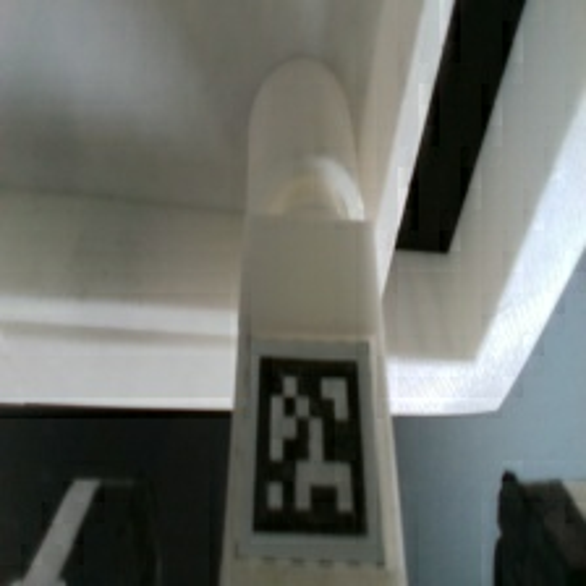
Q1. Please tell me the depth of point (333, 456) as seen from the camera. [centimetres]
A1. roughly 7.9 centimeters

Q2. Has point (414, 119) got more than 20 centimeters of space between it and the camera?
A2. nope

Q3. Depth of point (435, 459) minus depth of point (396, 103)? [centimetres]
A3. roughly 13.2 centimeters

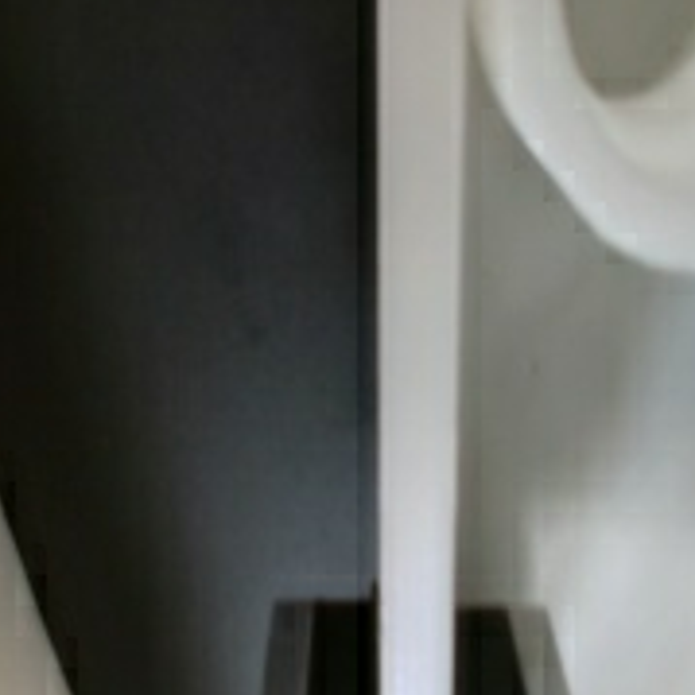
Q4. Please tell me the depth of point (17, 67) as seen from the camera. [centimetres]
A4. roughly 9.1 centimeters

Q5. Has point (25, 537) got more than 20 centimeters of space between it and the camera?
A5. nope

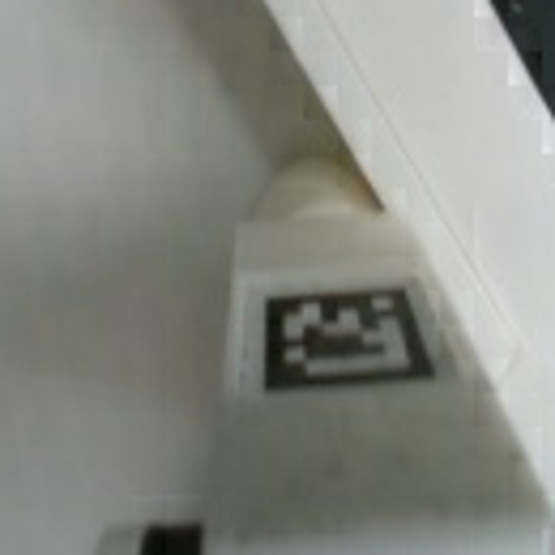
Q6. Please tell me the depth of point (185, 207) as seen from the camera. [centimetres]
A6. roughly 14.8 centimeters

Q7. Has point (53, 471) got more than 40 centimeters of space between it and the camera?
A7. nope

